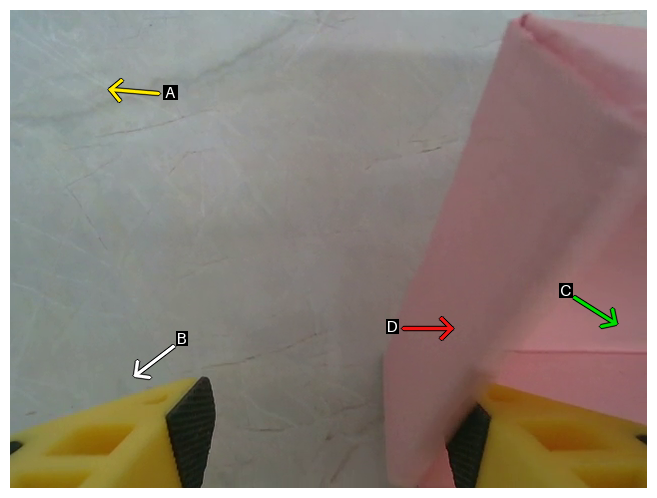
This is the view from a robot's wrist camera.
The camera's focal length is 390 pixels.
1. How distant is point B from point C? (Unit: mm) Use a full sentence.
Point B lies at a distance from point C of about 168 mm.
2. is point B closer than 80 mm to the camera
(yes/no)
No.
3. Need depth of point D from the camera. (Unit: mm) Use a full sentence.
Along the camera's viewing axis, point D is 80 mm out.
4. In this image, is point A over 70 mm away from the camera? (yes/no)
Yes.
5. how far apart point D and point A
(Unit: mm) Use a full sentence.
distance from point D to point A is roughly 145 mm
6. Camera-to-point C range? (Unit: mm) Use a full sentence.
The z-distance from the camera to point C is 144 mm.
